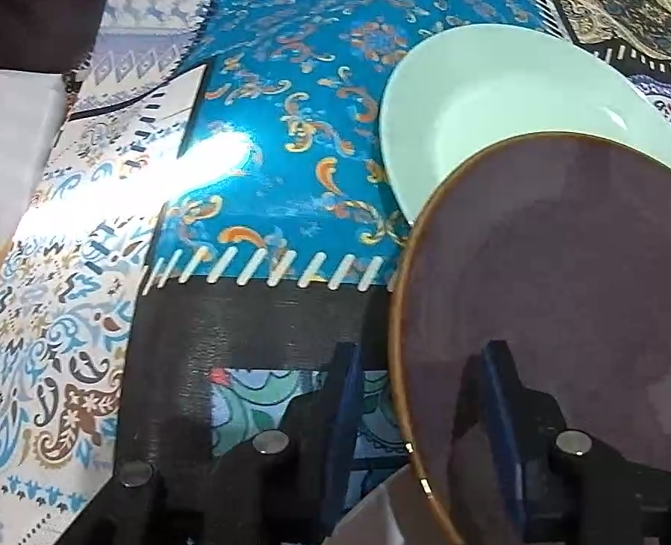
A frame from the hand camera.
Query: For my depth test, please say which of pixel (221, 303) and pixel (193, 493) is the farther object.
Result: Pixel (221, 303)
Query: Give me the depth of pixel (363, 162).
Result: Approx. 0.168 m
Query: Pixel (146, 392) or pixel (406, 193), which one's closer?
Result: Pixel (146, 392)
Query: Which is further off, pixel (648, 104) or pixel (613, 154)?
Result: Pixel (648, 104)
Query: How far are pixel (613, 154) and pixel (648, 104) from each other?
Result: Approx. 0.096 m
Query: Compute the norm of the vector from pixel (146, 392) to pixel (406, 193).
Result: Approx. 0.107 m
